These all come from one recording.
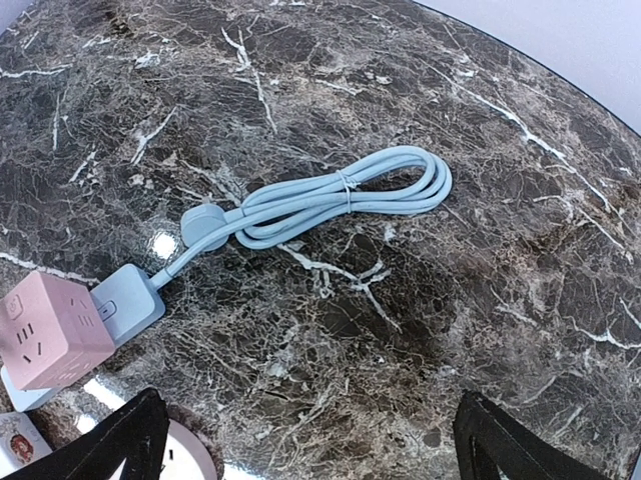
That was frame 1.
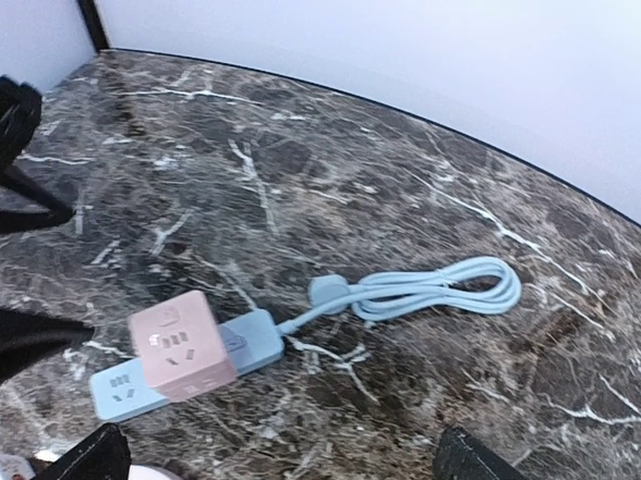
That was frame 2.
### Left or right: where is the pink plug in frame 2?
left

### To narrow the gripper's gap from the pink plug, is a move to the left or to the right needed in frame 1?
left

